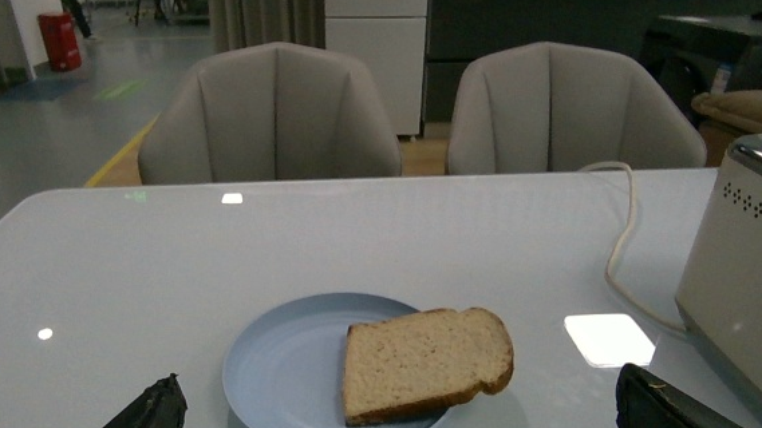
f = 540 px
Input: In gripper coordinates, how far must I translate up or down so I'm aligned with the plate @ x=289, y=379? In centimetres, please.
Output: 25.2 down
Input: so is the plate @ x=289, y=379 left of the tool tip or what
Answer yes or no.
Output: Yes.
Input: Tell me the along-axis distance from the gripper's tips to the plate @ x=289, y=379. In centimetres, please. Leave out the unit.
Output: 27.0
